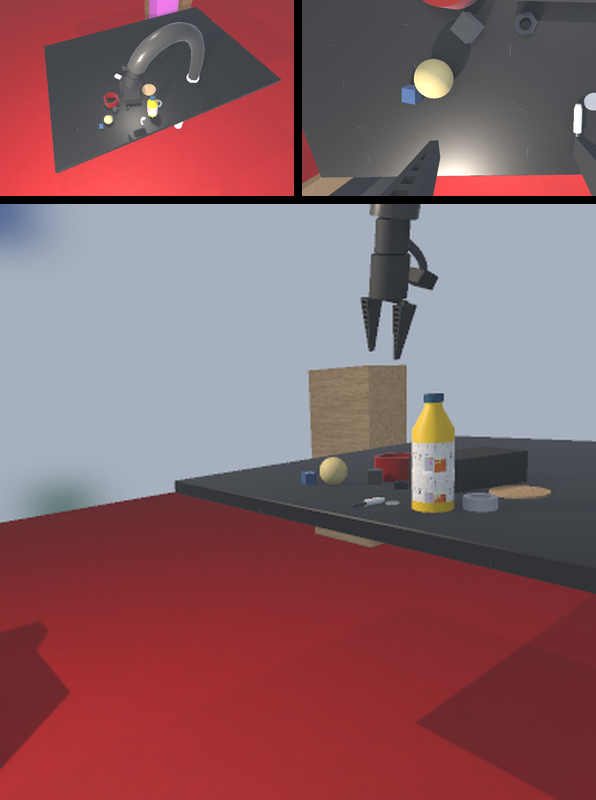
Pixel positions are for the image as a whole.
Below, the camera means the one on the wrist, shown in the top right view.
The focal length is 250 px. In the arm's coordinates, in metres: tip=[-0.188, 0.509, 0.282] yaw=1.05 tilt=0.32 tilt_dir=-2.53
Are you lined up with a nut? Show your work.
Nut: at (518, 20)
Spot straight below the gripper: (541, 69)
Error right in the image ≈ -0.029 m
Error up in the image ≈ 0.063 m
Image right, in the arm's axes = (cos(yaw), sin(yaw)) = (cos(1.05), sin(1.05)) = (0.498, 0.867)
Image up, in the arm's axes = (-sin(yaw), cos(yaw)) = (-0.867, 0.498)
Move = error right * image right + error up * image up = -0.029 * (0.498, 0.867) + 0.063 * (-0.867, 0.498) = (-0.069, 0.006) m
Target = tip + move = (-0.188, 0.509) + (-0.069, 0.006) = (-0.257, 0.515) m
Length of the move = sqrt((-0.069)^2 + 0.006^2) = 0.069 m
Lined up (within 0.02 m)? 0.069 >= 0.02, so no
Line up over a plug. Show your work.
Plug: at (577, 120)
Spot straight below the gripper: (541, 69)
Error right in the image ≈ 0.049 m
Error up in the image ≈ -0.066 m
Image right, in the arm's axes = (cos(yaw), sin(yaw)) = (cos(1.05), sin(1.05)) = (0.498, 0.867)
Image up, in the arm's axes = (-sin(yaw), cos(yaw)) = (-0.867, 0.498)
Move = error right * image right + error up * image up = 0.049 * (0.498, 0.867) + (-0.066) * (-0.867, 0.498) = (0.082, 0.010) m
Target = tip + move = (-0.188, 0.509) + (0.082, 0.010) = (-0.106, 0.519) m
Length of the move = sqrt(0.082^2 + 0.010^2) = 0.083 m
Lined up to begin with (within 0.02 m)? 0.083 >= 0.02, so no
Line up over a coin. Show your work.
Coin: at (594, 101)
Spot straight below the gripper: (541, 69)
Error right in the image ≈ 0.068 m
Error up in the image ≈ -0.043 m
Image right, in the arm's axes = (cos(yaw), sin(yaw)) = (cos(1.05), sin(1.05)) = (0.498, 0.867)
Image up, in the arm's axes = (-sin(yaw), cos(yaw)) = (-0.867, 0.498)
Move = error right * image right + error up * image up = 0.068 * (0.498, 0.867) + (-0.043) * (-0.867, 0.498) = (0.071, 0.038) m
Target = tip + move = (-0.188, 0.509) + (0.071, 0.038) = (-0.117, 0.547) m
Length of the move = sqrt(0.071^2 + 0.038^2) = 0.081 m
Lined up to begin with (within 0.02 m)? 0.081 >= 0.02, so no
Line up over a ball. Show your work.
Ball: at (433, 78)
Spot straight below the gripper: (541, 69)
Error right in the image ≈ -0.136 m
Error up in the image ≈ -0.006 m
Image right, in the arm's axes = (cos(yaw), sin(yaw)) = (cos(1.05), sin(1.05)) = (0.498, 0.867)
Image up, in the arm's axes = (-sin(yaw), cos(yaw)) = (-0.867, 0.498)
Move = error right * image right + error up * image up = -0.136 * (0.498, 0.867) + (-0.006) * (-0.867, 0.498) = (-0.063, -0.121) m
Target = tip + move = (-0.188, 0.509) + (-0.063, -0.121) = (-0.251, 0.388) m
Length of the move = sqrt((-0.063)^2 + (-0.121)^2) = 0.136 m
Lined up to begin with (within 0.02 m)? 0.136 >= 0.02, so no
